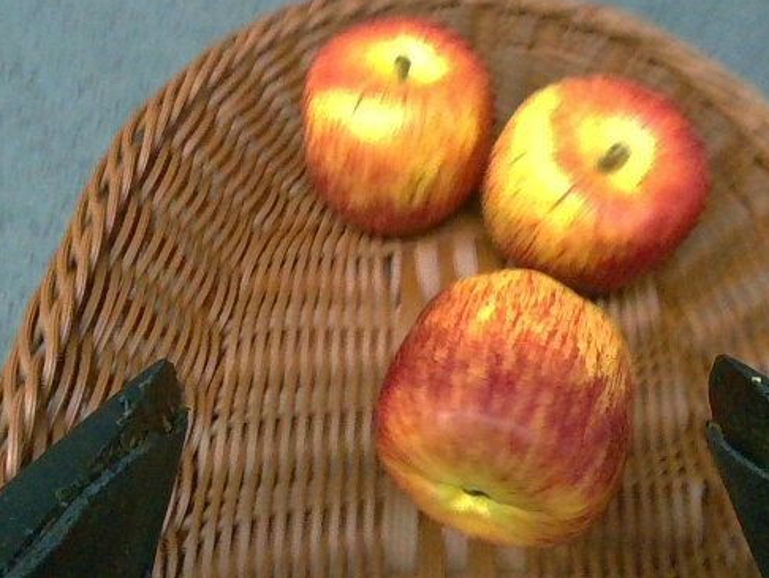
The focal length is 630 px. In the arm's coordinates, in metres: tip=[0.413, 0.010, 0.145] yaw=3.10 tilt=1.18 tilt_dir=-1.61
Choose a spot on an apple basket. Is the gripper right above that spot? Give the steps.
Apple basket: at (203, 257)
Where the gripper would land: (412, 476)
Offset right in the picture ~ -0.071 m
Offset up in the picture ~ 0.086 m
Picture right, in the arm's axes = (cos(yaw), sin(yaw)) = (cos(3.10), sin(3.10)) = (-0.999, 0.042)
Picture up, in the arm's axes = (-sin(yaw), cos(yaw)) = (-0.042, -0.999)
Move = offset right * picture right + offset up * picture up = -0.071 * (-0.999, 0.042) + 0.086 * (-0.042, -0.999) = (0.067, -0.089) m
Target = tip + move = (0.413, 0.010) + (0.067, -0.089) = (0.480, -0.079) m
Distance to move = sqrt(0.067**2 + (-0.089)**2) = 0.111 m
Lined up (within 0.02 m)? 0.111 >= 0.02, so no
